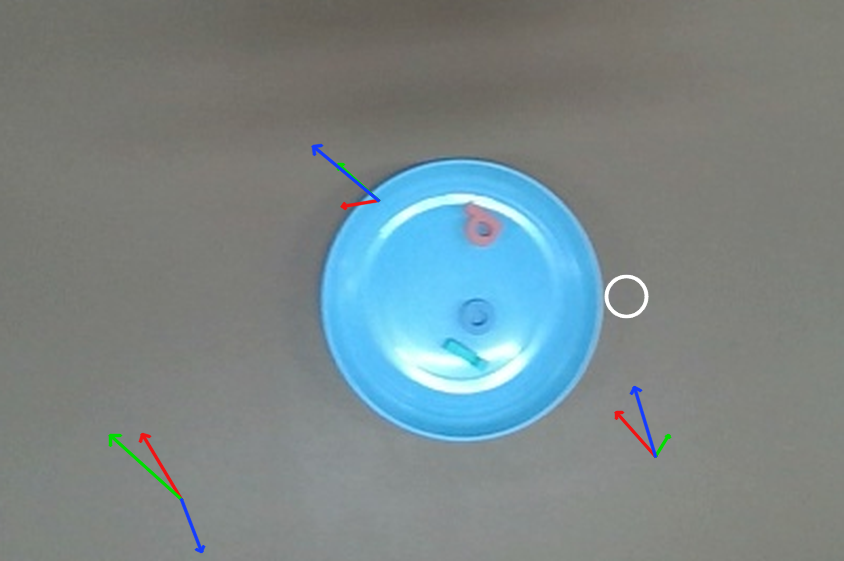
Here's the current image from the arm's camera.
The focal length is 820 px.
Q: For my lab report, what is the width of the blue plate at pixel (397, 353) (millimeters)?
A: 198 mm.
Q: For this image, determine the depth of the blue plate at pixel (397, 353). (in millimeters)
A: 583 mm.
